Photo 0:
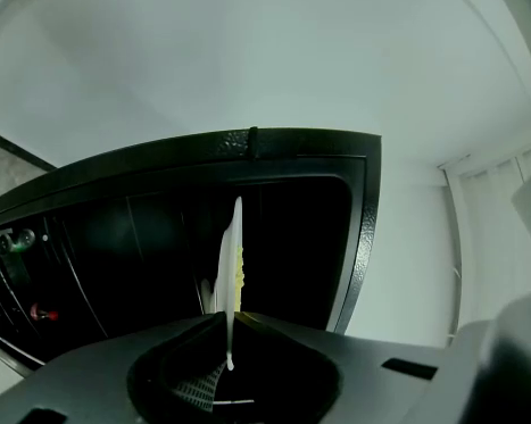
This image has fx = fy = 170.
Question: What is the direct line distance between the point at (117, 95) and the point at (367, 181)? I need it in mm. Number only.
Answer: 613

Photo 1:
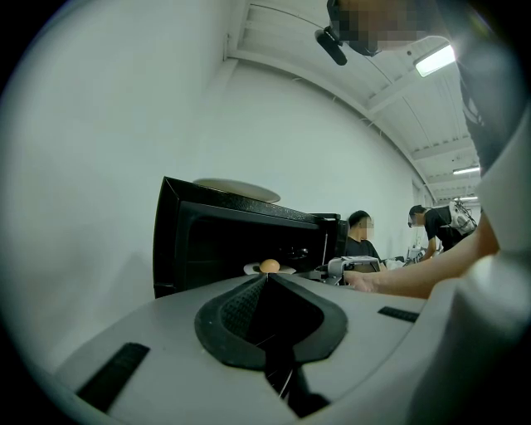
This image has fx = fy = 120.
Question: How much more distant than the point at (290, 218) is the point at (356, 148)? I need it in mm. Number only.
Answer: 1019

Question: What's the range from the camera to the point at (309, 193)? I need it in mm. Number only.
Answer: 1049

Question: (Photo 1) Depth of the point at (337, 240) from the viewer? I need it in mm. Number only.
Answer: 302

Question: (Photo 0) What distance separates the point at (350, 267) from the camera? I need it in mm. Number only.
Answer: 162

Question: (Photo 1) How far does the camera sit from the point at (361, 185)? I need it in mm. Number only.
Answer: 1226

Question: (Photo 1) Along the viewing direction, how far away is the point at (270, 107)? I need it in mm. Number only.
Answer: 996

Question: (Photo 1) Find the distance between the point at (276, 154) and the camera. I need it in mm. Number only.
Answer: 989

